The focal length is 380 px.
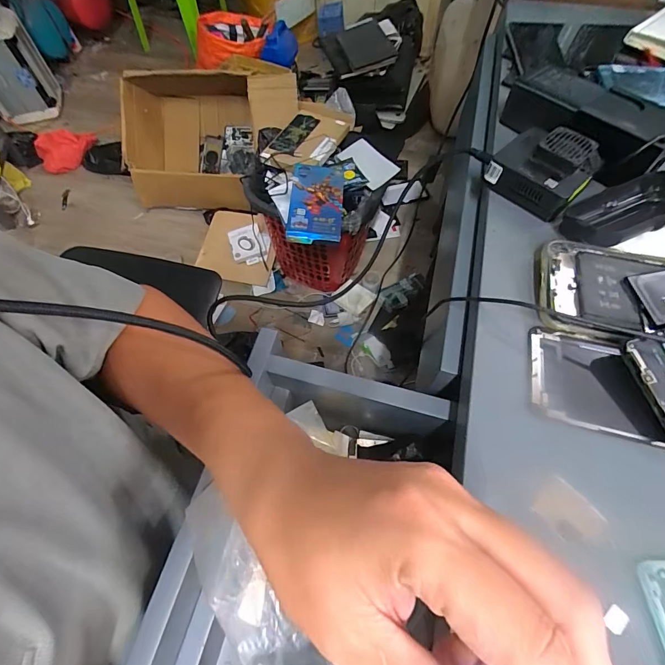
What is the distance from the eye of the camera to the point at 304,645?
0.30 m

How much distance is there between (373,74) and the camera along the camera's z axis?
4.070 feet

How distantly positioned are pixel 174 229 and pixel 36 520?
4.248ft

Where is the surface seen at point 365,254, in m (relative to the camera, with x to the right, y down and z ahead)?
(0.105, -0.274, 1.275)

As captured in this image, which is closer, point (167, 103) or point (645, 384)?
point (645, 384)

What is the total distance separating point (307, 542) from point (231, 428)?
0.09m

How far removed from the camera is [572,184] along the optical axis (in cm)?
34.1

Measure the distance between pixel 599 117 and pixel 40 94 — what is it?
2.11m

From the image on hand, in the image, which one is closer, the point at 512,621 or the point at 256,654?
the point at 512,621

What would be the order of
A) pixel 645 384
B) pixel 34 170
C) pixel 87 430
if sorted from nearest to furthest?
pixel 87 430 < pixel 645 384 < pixel 34 170

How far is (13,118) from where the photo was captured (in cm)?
152.5

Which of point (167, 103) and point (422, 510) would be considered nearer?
point (422, 510)

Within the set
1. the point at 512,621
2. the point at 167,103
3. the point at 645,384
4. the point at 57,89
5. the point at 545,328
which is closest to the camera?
the point at 512,621

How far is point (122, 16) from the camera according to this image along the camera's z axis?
1885 mm

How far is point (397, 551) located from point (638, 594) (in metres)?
0.20

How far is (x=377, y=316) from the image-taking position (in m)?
1.12

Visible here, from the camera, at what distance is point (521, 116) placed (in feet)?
1.36

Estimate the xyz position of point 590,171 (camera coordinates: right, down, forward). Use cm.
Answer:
(23.1, -14.7, 34.1)

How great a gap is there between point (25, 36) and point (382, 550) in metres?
2.28

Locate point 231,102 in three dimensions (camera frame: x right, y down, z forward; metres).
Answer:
(-0.375, -0.848, 1.293)

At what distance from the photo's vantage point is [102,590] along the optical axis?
241 mm

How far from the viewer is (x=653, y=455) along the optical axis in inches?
10.68

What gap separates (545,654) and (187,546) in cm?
24.0
